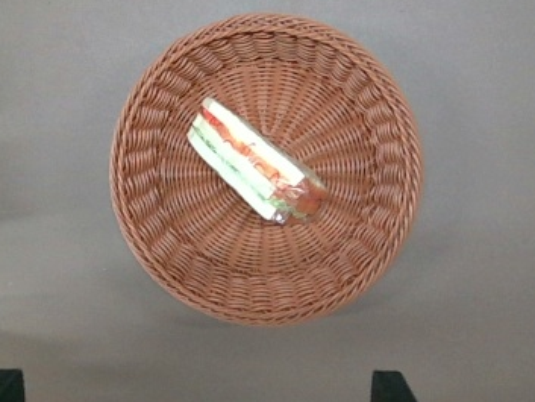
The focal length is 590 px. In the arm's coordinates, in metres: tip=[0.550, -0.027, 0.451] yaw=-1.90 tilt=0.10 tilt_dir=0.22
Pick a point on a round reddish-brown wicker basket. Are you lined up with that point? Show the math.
Round reddish-brown wicker basket: pixel (181, 252)
Where the gripper would land: (254, 206)
Error right in the picture ≈ -0.074 m
Error up in the picture ≈ -0.046 m
Picture right, in the arm's axes = (cos(yaw), sin(yaw)) = (cos(-1.90), sin(-1.90)) = (-0.323, -0.946)
Picture up, in the arm's axes = (-sin(yaw), cos(yaw)) = (0.946, -0.323)
Move = error right × picture right + error up × picture up = -0.074 × (-0.323, -0.946) + (-0.046) × (0.946, -0.323) = (-0.020, 0.085) m
Goal = tip + move = (0.550, -0.027) + (-0.020, 0.085) = (0.530, 0.058) m
Distance to move = √((-0.020)² + 0.085²) = 0.087 m
Lined up (within 0.02 m)? 0.087 ≥ 0.02, so no
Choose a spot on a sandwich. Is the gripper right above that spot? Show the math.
Sandwich: pixel (255, 163)
Where the gripper would land: (254, 206)
Error right in the picture ≈ 0.004 m
Error up in the picture ≈ 0.047 m
Picture right, in the arm's axes = (cos(yaw), sin(yaw)) = (cos(-1.90), sin(-1.90)) = (-0.323, -0.946)
Picture up, in the arm's axes = (-sin(yaw), cos(yaw)) = (0.946, -0.323)
Move = error right × picture right + error up × picture up = 0.004 × (-0.323, -0.946) + 0.047 × (0.946, -0.323) = (0.043, -0.019) m
Goal = tip + move = (0.550, -0.027) + (0.043, -0.019) = (0.593, -0.046) m
Distance to move = √(0.043² + (-0.019)²) = 0.047 m
Lined up (within 0.02 m)? 0.047 ≥ 0.02, so no
